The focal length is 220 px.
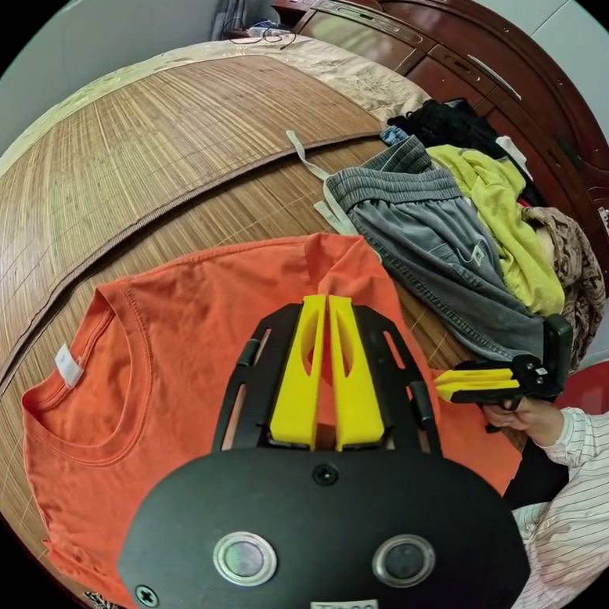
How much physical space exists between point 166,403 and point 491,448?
510 mm

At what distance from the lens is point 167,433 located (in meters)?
0.181

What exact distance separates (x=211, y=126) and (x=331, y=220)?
29.7cm

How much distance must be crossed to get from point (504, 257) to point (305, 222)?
33.2cm

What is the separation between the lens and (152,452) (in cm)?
16.9

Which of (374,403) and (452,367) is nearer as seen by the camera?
(374,403)

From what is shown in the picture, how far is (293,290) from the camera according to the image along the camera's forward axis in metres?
0.253

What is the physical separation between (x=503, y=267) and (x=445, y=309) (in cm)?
12.5

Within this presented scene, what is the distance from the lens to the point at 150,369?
19.4 centimetres

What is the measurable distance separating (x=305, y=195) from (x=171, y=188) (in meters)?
0.198

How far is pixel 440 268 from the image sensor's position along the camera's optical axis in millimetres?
254

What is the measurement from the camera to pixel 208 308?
23.3 centimetres

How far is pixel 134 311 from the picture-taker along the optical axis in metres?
0.193

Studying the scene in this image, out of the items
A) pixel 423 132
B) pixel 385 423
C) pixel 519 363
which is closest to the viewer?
pixel 385 423

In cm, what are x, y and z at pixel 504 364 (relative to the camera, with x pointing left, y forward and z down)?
(-30.8, 24.6, 9.5)

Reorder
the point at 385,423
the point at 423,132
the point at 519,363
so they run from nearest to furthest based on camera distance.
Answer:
the point at 385,423
the point at 519,363
the point at 423,132

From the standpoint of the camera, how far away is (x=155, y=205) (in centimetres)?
24.2

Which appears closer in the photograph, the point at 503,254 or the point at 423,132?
the point at 503,254

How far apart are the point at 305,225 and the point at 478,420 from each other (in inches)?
16.71

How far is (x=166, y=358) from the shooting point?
0.202 metres

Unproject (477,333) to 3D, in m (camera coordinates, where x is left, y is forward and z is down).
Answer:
(-0.268, 0.277, 0.046)

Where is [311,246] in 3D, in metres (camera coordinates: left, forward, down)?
(-0.008, 0.264, -0.071)

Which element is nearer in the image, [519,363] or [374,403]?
[374,403]
